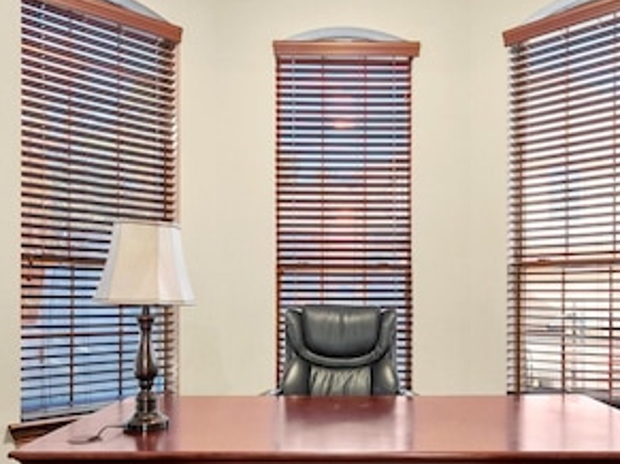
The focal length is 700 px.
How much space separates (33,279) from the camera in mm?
3276

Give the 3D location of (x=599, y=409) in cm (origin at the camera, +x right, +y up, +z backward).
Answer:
(102, -63, -235)

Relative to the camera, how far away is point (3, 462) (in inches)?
122

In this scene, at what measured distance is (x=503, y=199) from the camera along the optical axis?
3.78 meters

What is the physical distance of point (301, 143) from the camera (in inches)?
159

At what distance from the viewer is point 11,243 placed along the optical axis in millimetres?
3193

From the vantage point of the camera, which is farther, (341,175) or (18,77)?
(341,175)

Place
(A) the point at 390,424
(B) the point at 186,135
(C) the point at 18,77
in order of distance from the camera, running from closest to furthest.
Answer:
(A) the point at 390,424
(C) the point at 18,77
(B) the point at 186,135

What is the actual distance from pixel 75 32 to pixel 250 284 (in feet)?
5.11

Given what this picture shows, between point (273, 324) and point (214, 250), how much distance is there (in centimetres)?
54

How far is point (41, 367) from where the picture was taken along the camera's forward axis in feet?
10.7

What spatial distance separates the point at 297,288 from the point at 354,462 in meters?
2.14

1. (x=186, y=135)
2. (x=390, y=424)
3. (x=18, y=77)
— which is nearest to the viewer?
(x=390, y=424)

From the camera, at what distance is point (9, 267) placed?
10.4ft

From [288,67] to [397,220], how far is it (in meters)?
1.08

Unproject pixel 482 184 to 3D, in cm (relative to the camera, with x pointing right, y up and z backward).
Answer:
(98, 26, -387)

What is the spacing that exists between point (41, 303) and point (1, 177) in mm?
592

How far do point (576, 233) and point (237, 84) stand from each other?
204cm

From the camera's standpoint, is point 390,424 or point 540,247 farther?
point 540,247

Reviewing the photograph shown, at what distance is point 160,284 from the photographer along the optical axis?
2078mm

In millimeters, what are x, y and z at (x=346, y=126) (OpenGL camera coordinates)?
(217, 597, -4012)

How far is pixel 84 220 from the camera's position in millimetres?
3478
